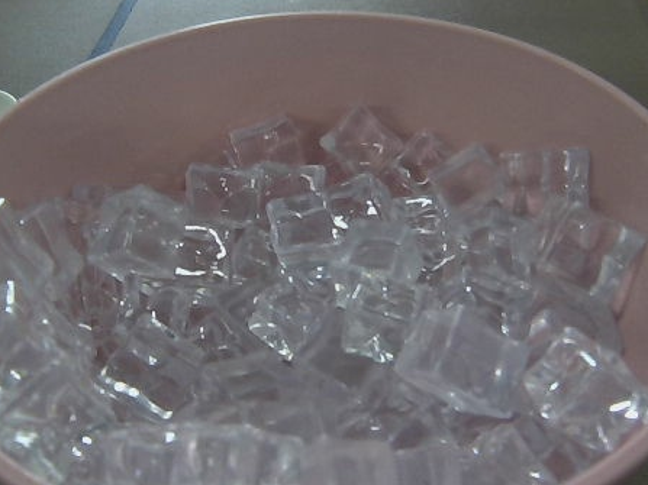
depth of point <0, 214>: 194 millimetres
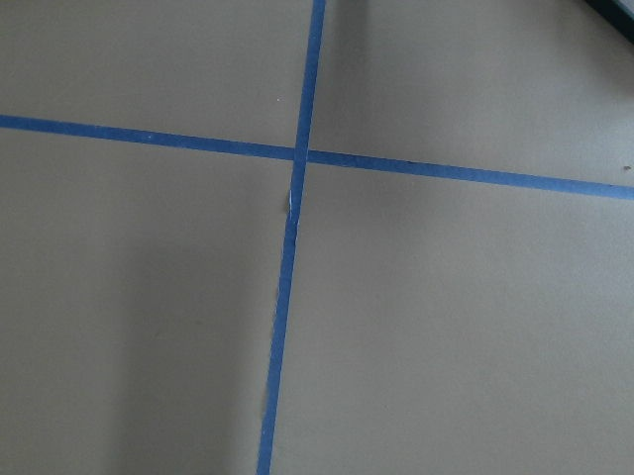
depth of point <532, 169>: 361 millimetres
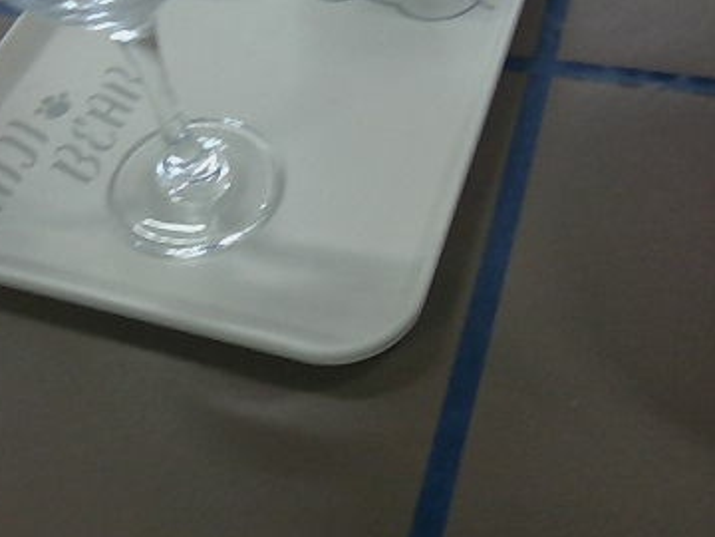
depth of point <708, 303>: 316 millimetres
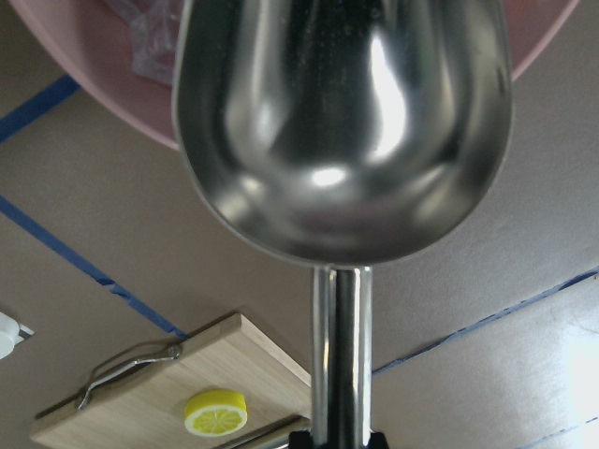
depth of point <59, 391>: 394 millimetres
